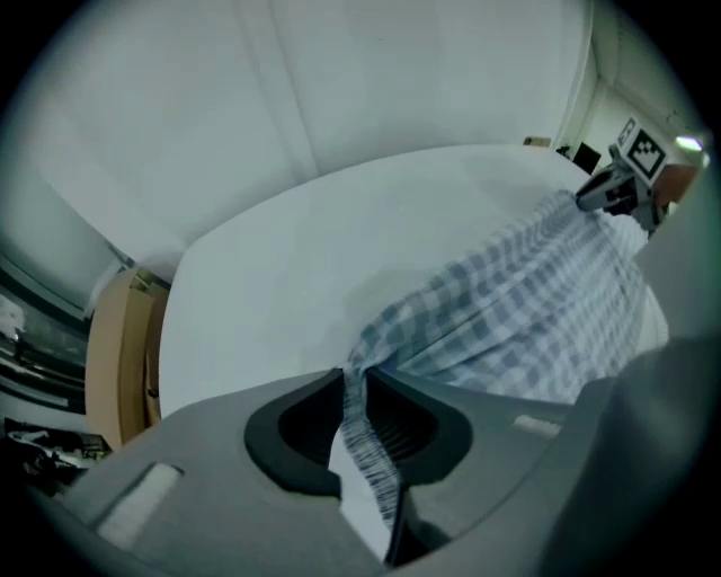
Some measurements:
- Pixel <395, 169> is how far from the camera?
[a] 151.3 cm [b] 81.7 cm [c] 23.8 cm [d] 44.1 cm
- c
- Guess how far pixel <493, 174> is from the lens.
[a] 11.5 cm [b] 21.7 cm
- b
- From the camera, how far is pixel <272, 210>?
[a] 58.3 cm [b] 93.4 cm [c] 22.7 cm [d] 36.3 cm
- c
